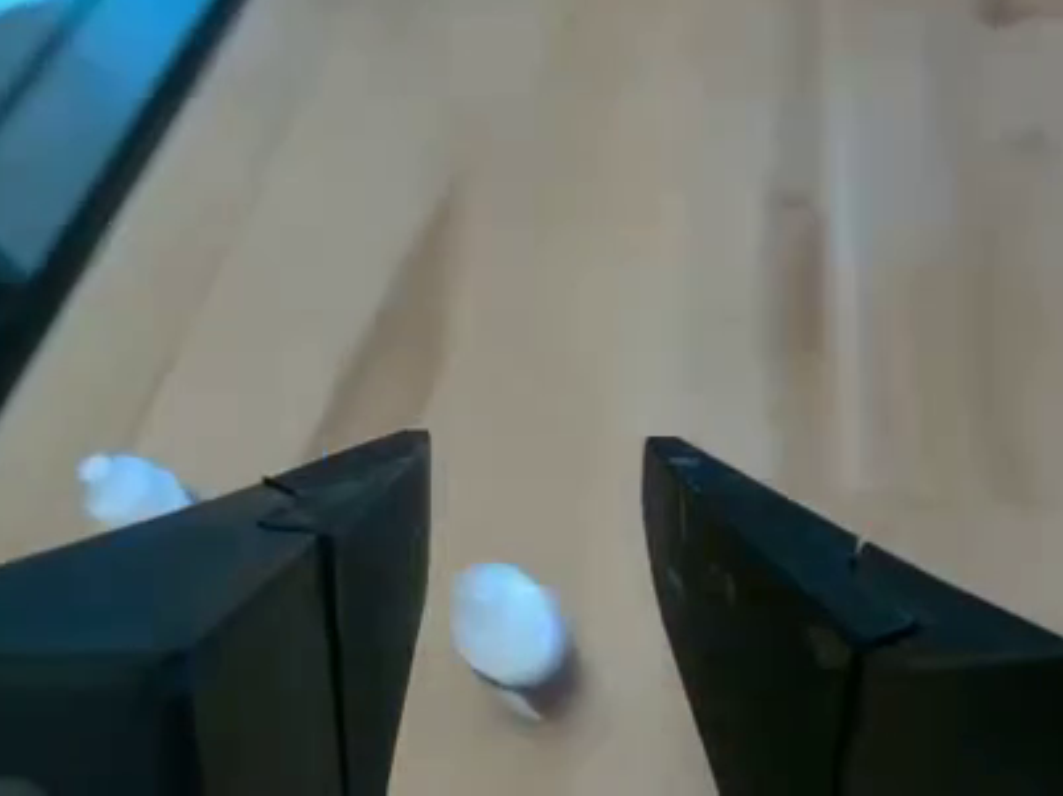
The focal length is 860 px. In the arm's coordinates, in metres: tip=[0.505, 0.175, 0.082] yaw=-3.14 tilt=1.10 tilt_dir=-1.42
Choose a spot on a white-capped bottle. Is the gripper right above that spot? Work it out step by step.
White-capped bottle: at (506, 628)
Spot straight below the gripper: (631, 674)
Gap right in the picture ≈ -0.016 m
Gap up in the picture ≈ -0.004 m
Picture right, in the arm's axes = (cos(yaw), sin(yaw)) = (cos(-3.14), sin(-3.14)) = (-1.000, -0.002)
Picture up, in the arm's axes = (-sin(yaw), cos(yaw)) = (0.002, -1.000)
Move = gap right × picture right + gap up × picture up = -0.016 × (-1.000, -0.002) + (-0.004) × (0.002, -1.000) = (0.016, 0.004) m
New position = tip + move = (0.505, 0.175) + (0.016, 0.004) = (0.521, 0.179) m
Distance to move = √(0.016² + 0.004²) = 0.016 m
Lined up (within 0.02 m)? 0.016 < 0.02, so yes
